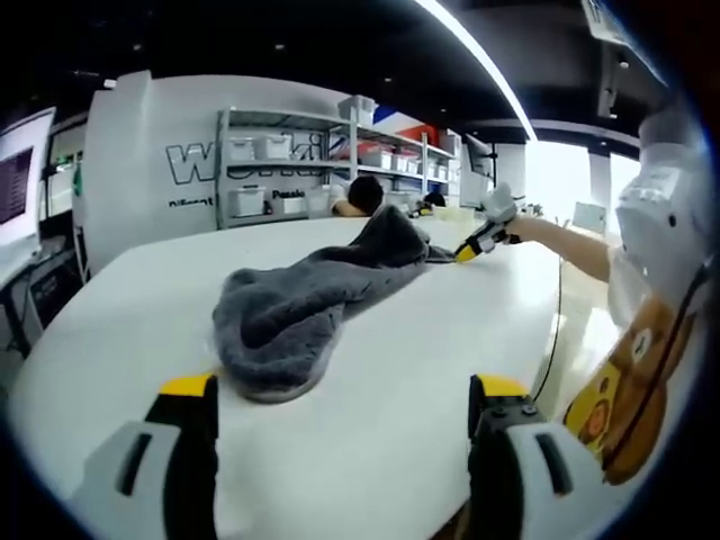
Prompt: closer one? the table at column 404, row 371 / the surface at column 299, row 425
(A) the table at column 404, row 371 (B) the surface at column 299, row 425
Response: B

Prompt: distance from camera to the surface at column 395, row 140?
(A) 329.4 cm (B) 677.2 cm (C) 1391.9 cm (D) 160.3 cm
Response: A

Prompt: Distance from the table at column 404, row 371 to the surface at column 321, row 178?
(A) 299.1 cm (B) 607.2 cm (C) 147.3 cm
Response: A

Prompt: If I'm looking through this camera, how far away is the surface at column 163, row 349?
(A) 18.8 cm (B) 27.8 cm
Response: A

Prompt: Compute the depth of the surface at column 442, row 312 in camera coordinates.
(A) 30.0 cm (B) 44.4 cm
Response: A

